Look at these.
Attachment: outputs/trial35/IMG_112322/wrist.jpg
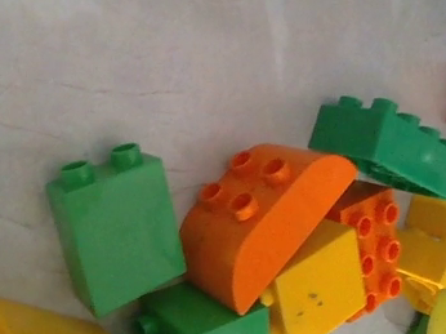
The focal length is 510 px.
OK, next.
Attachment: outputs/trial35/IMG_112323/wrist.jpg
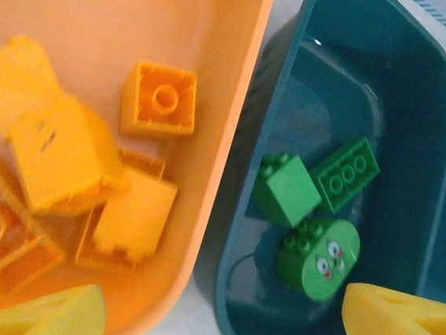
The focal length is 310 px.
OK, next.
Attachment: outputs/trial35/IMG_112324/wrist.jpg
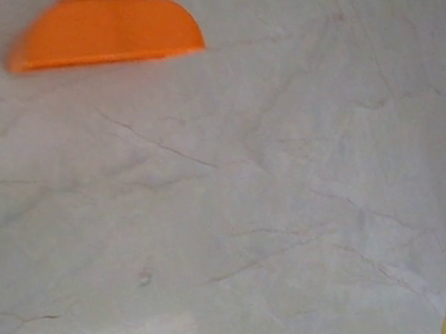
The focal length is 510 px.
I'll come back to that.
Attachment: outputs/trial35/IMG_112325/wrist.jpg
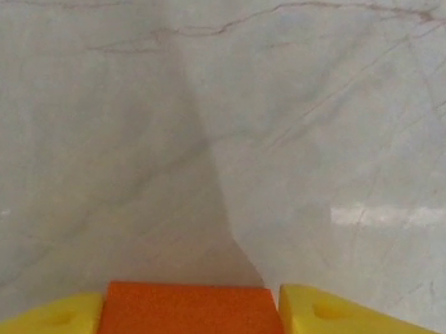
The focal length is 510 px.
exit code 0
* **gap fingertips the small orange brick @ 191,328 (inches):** 0.3
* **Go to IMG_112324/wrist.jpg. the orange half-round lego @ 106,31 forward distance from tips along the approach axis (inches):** 3.6
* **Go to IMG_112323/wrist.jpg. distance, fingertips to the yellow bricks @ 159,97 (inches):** 4.4
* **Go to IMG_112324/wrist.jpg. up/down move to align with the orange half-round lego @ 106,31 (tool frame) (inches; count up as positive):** +1.1
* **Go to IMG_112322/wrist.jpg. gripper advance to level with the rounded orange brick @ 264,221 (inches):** 2.2
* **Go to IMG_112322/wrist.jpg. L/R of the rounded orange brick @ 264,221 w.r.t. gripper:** right
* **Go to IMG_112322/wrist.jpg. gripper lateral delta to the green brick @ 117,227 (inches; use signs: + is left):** +0.8
